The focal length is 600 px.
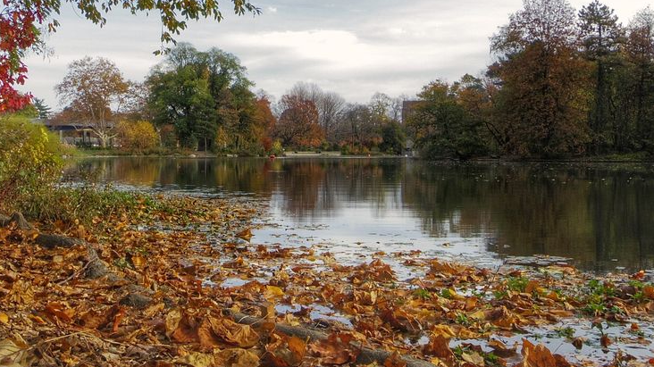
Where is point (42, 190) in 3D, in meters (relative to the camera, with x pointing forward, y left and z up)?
(8.37, 4.20, -0.12)

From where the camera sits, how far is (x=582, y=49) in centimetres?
4844

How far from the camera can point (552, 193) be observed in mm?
20185

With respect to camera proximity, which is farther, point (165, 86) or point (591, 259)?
point (165, 86)

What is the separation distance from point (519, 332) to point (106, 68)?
6705 cm

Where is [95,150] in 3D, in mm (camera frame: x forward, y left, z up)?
(63377, 25713, 3610)

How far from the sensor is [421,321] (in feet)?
16.5

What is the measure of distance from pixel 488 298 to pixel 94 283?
374cm

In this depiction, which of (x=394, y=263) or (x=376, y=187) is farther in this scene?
(x=376, y=187)

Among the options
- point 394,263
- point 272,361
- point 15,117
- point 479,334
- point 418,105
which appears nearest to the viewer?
point 272,361

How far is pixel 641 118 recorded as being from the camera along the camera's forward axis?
47400mm

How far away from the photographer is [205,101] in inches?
2580

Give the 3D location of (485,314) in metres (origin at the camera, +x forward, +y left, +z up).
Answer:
(5.42, -1.33, -1.11)

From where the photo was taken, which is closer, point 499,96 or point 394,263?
point 394,263

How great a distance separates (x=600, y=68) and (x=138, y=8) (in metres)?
46.8

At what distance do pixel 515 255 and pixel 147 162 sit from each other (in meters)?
42.2

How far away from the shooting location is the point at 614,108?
49389mm

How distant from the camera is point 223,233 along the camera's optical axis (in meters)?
10.2

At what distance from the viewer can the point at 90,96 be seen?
64639 millimetres

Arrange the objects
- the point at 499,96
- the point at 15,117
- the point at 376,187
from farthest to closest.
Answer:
1. the point at 499,96
2. the point at 376,187
3. the point at 15,117

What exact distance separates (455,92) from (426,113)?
460 cm

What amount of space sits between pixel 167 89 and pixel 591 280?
63758 millimetres

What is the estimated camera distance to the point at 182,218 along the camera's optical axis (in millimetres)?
11745
